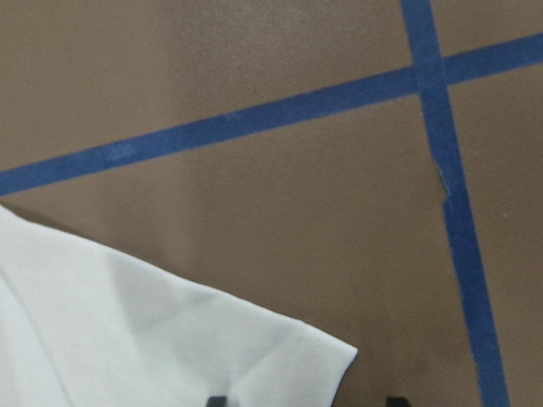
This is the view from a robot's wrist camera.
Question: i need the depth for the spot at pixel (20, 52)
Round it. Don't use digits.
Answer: sixteen centimetres

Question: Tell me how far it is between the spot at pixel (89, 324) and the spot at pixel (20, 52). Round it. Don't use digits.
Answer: twelve centimetres

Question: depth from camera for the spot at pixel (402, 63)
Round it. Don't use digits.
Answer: fourteen centimetres

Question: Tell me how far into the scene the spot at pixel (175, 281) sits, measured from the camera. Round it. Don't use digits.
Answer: sixteen centimetres

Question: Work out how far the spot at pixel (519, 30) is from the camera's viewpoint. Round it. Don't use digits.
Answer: fourteen centimetres

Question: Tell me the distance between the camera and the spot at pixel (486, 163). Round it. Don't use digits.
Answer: fourteen centimetres

